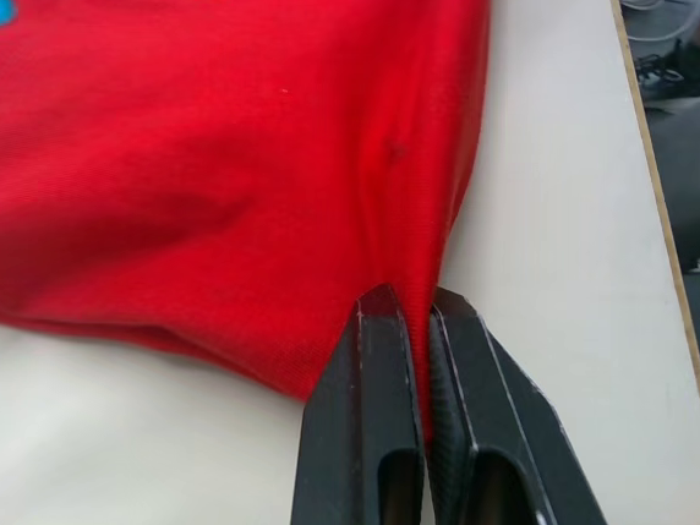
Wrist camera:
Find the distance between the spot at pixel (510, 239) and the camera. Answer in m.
0.125
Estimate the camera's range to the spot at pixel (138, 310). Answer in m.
0.108
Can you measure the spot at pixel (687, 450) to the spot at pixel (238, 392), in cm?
9.6
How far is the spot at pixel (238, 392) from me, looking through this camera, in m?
0.114
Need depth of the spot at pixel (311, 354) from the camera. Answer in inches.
3.8
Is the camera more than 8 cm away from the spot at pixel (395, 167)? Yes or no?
Yes
